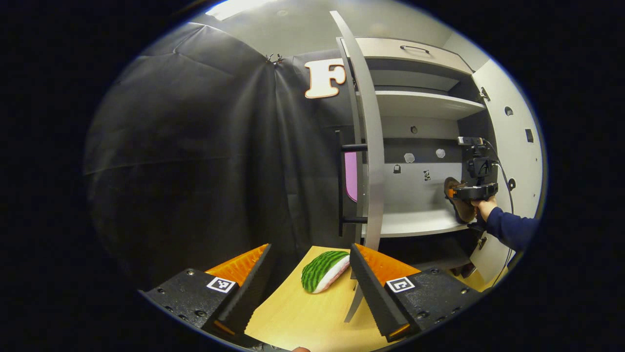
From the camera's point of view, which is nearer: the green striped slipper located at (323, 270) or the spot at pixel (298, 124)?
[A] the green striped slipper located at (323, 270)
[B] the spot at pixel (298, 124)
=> A
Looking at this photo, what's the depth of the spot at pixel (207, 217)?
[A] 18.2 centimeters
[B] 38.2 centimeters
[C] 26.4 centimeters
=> B
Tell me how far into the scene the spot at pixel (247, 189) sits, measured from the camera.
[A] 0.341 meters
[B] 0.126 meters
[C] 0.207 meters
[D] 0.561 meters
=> D
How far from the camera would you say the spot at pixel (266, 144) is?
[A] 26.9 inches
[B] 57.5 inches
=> A
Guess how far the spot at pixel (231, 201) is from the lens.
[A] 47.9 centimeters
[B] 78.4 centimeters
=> A
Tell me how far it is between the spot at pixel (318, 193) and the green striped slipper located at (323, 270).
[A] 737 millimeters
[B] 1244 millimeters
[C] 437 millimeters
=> C
